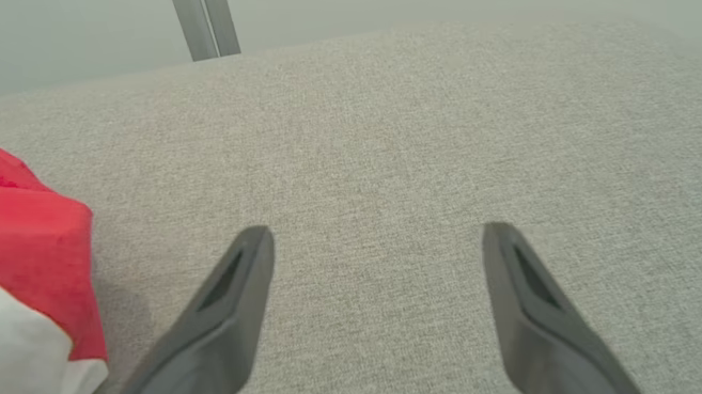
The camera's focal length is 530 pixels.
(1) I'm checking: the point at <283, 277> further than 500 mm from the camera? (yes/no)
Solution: No
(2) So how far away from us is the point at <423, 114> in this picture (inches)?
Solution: 13.2 in
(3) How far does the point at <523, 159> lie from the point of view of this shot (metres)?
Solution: 0.288 m
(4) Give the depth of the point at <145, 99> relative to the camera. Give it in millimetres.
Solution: 404 mm
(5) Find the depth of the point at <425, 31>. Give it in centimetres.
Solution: 46.9 cm
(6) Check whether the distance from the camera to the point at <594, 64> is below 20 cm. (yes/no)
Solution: No
